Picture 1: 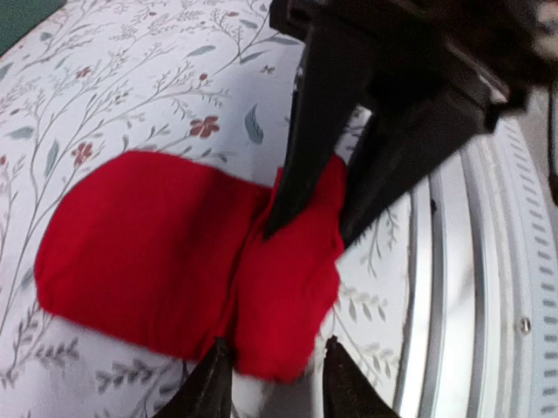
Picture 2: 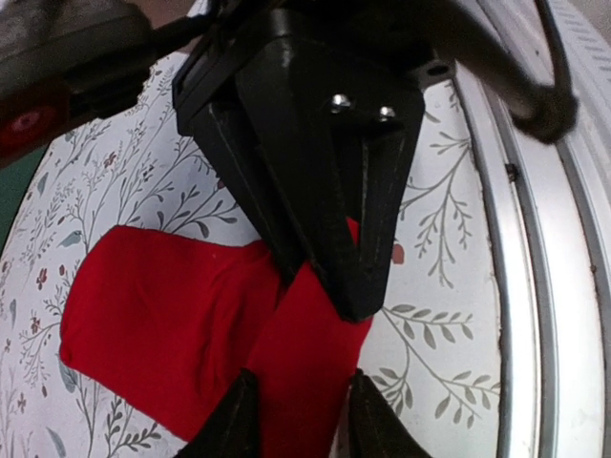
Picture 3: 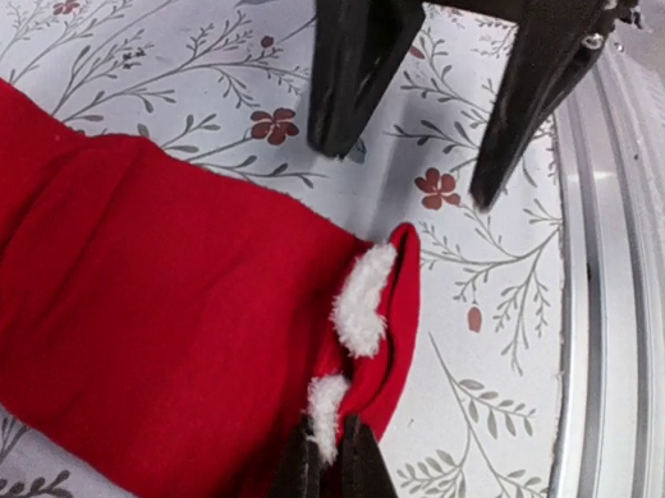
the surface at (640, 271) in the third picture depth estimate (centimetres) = 16.3
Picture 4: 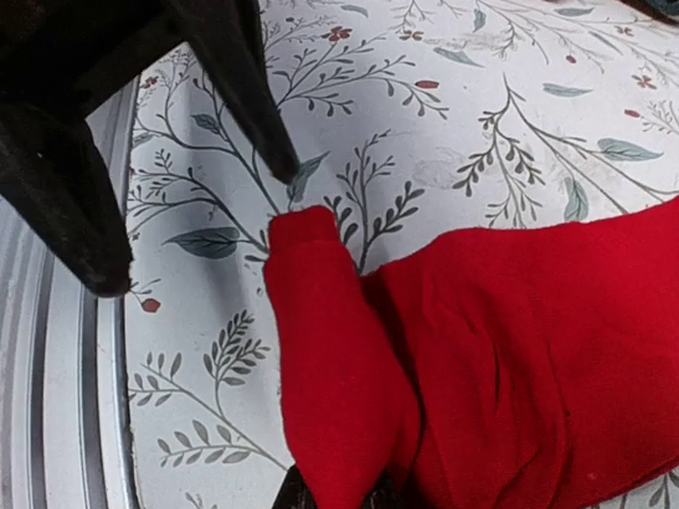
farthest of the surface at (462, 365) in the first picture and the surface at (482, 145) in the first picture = surface at (482, 145) in the first picture
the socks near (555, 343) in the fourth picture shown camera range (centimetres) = 10.3
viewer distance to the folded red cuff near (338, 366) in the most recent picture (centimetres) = 8.3
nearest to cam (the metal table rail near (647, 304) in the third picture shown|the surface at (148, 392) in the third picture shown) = surface at (148, 392) in the third picture shown
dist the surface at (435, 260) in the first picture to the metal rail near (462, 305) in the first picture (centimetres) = 2.8
